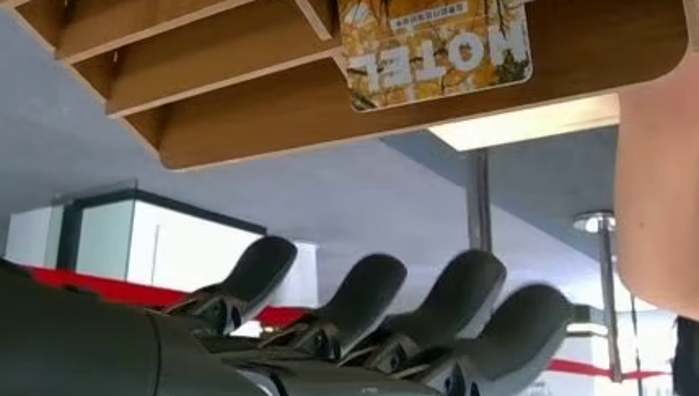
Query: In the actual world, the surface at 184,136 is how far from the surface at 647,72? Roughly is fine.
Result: 13 cm
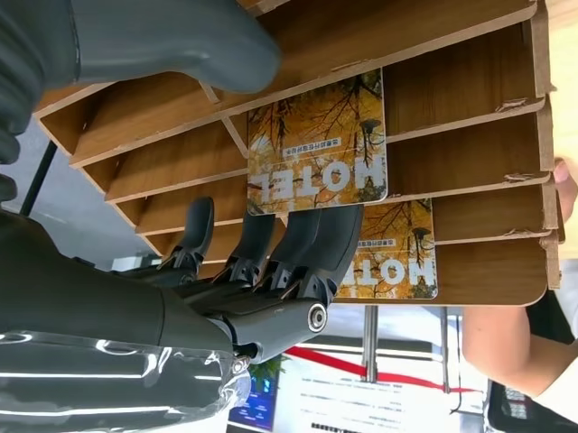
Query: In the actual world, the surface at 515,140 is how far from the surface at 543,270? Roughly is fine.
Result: 4 cm
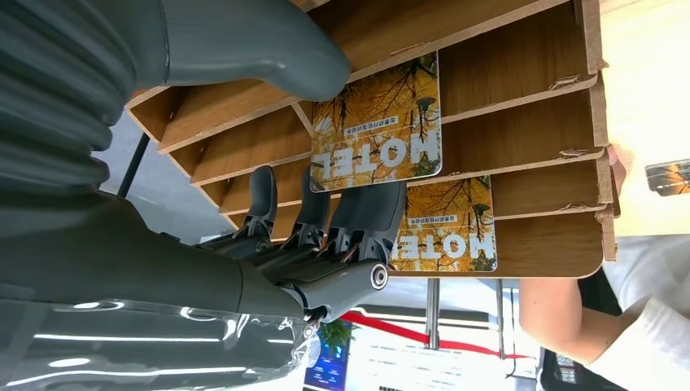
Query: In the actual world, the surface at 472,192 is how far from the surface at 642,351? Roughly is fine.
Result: 32 cm
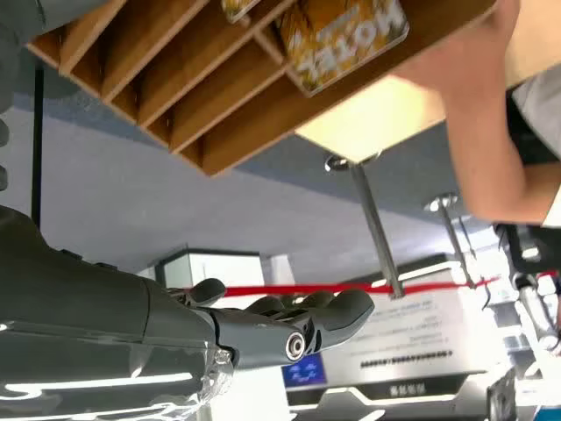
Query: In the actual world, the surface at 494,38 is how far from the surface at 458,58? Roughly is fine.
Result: 2 cm
